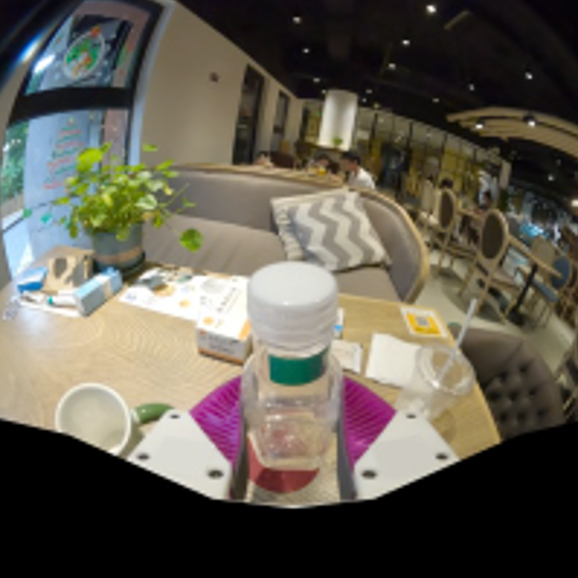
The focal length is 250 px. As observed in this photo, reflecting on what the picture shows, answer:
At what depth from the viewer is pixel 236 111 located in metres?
2.84

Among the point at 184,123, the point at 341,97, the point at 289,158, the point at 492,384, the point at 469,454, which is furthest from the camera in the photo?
the point at 341,97

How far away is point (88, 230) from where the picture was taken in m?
0.40

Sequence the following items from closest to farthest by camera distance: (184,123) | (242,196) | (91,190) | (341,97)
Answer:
(91,190) → (242,196) → (184,123) → (341,97)

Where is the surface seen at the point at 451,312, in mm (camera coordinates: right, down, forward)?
(1495, 230, 1989)

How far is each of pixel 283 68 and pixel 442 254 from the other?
433.3 cm

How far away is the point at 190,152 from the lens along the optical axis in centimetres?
215.0

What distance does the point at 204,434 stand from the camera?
0.09m

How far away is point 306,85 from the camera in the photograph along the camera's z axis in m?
4.47

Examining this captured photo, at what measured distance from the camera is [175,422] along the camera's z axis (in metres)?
0.09

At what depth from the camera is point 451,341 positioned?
470 millimetres

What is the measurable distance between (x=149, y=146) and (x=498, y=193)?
23.266 feet

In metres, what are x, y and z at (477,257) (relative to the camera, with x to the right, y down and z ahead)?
(1.855, -0.293, 1.971)

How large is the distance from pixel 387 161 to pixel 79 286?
6430 millimetres

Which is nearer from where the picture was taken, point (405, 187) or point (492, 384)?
point (492, 384)

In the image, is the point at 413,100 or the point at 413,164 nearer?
the point at 413,100

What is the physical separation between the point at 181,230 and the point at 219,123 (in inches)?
83.73

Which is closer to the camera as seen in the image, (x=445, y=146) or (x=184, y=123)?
(x=184, y=123)

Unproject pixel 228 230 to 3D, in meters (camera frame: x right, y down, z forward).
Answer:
(-0.336, -0.317, 1.345)

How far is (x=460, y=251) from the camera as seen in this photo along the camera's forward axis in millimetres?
2363

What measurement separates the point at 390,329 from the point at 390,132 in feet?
20.53

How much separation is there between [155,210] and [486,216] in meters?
2.56

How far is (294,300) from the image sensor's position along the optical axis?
3.37 inches
